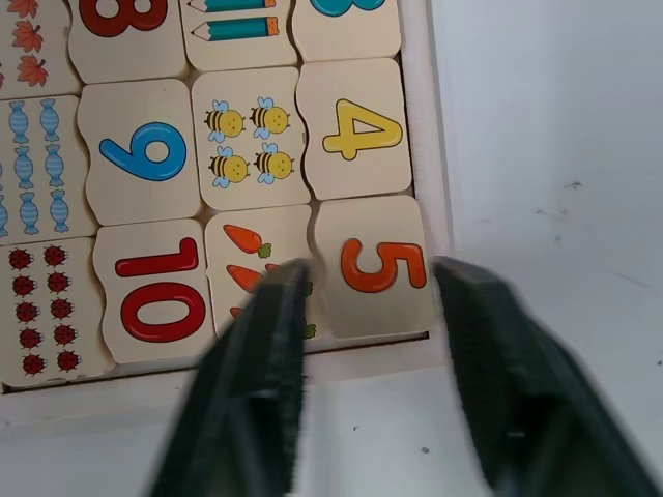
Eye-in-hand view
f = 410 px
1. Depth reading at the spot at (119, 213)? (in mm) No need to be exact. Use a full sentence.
In camera coordinates, the spot at (119, 213) has a depth of 103 millimeters.
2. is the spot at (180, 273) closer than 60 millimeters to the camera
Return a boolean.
false
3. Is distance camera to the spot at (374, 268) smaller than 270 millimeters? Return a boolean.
true
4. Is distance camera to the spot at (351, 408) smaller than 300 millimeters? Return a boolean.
true
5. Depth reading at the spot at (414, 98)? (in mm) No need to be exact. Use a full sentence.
The spot at (414, 98) is at a depth of 109 millimeters.
